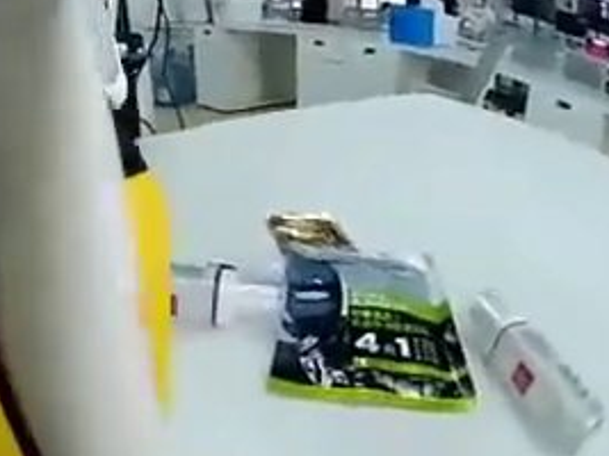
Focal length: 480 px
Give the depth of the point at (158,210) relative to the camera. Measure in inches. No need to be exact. 4 inches
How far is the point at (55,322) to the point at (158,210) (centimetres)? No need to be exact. 3 centimetres
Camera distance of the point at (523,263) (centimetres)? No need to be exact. 41 centimetres
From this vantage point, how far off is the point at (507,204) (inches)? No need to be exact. 21 inches
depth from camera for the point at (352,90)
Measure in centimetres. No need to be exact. 288 centimetres
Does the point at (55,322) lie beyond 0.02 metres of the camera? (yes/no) yes
